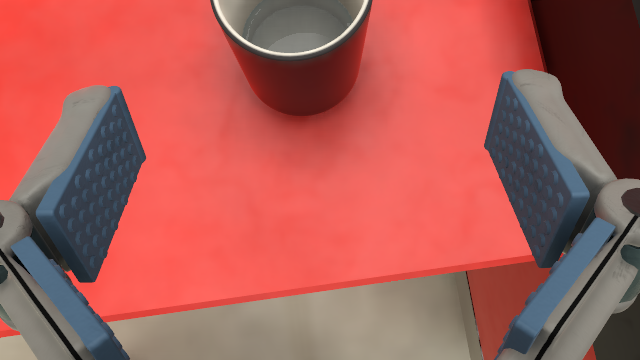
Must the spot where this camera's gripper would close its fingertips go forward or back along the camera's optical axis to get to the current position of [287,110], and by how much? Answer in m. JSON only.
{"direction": "forward", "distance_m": 0.177}

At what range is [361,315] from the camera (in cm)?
97.9

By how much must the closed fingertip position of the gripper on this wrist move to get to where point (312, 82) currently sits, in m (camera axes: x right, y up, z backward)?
(-0.002, 0.034, -0.129)

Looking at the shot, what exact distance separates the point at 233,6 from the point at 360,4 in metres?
0.070

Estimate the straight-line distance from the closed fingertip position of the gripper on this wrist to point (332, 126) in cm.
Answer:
19.1

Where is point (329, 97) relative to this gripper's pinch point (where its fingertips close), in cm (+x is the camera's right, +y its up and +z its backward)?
(0.8, 3.2, -16.3)

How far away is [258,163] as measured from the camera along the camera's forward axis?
1.054 feet

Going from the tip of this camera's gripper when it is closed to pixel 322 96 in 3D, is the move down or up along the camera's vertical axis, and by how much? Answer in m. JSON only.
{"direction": "up", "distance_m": 0.031}

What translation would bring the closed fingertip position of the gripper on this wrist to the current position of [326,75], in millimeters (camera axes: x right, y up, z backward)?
(5, 37, -126)

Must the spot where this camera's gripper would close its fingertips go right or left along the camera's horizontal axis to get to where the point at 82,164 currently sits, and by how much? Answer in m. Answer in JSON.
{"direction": "left", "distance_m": 0.049}

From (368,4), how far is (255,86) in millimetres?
90

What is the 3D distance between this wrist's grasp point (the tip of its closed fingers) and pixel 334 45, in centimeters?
10.8

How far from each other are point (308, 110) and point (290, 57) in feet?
0.262

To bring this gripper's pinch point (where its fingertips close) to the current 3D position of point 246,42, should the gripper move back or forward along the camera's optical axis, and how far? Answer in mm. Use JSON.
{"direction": "forward", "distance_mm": 99}

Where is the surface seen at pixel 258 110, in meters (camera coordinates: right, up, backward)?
(-0.040, 0.046, -0.328)

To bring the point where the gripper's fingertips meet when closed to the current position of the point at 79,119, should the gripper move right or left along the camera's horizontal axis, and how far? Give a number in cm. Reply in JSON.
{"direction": "left", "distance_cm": 5.4}

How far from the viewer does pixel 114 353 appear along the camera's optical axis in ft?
0.262

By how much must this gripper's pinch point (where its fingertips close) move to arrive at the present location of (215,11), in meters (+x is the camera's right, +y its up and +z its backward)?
(-0.048, 0.062, -0.102)

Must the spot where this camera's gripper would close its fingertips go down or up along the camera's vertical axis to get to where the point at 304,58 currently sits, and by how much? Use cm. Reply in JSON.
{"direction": "up", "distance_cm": 3.9}

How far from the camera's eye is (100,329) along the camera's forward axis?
7.8cm
